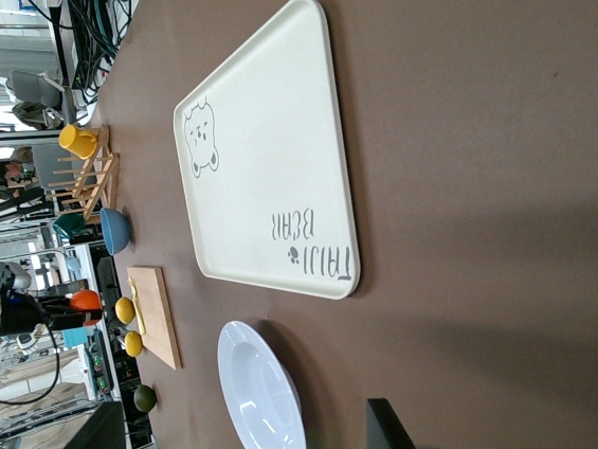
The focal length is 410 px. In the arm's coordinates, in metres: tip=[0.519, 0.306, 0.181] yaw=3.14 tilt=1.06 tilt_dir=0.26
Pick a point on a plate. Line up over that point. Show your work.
Plate: at (260, 394)
Where the gripper would land: (508, 298)
Gap right in the image ~ -0.298 m
Gap up in the image ~ -0.265 m
Image right, in the arm's axes = (cos(yaw), sin(yaw)) = (cos(3.14), sin(3.14)) = (-1.000, 0.002)
Image up, in the arm's axes = (-sin(yaw), cos(yaw)) = (-0.002, -1.000)
Move = gap right * image right + gap up * image up = -0.298 * (-1.000, 0.002) + (-0.265) * (-0.002, -1.000) = (0.299, 0.264) m
New position = tip + move = (0.519, 0.306) + (0.299, 0.264) = (0.818, 0.570) m
Distance to move = sqrt(0.299**2 + 0.264**2) = 0.399 m
Lined up already (within 0.02 m)? 0.399 >= 0.02, so no
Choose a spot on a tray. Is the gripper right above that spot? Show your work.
Tray: at (257, 129)
Where the gripper would land: (508, 298)
Gap right in the image ~ -0.296 m
Gap up in the image ~ 0.090 m
Image right, in the arm's axes = (cos(yaw), sin(yaw)) = (cos(3.14), sin(3.14)) = (-1.000, 0.002)
Image up, in the arm's axes = (-sin(yaw), cos(yaw)) = (-0.002, -1.000)
Move = gap right * image right + gap up * image up = -0.296 * (-1.000, 0.002) + 0.090 * (-0.002, -1.000) = (0.296, -0.091) m
New position = tip + move = (0.519, 0.306) + (0.296, -0.091) = (0.815, 0.215) m
Distance to move = sqrt(0.296**2 + (-0.091)**2) = 0.310 m
Lined up (within 0.02 m)? 0.310 >= 0.02, so no
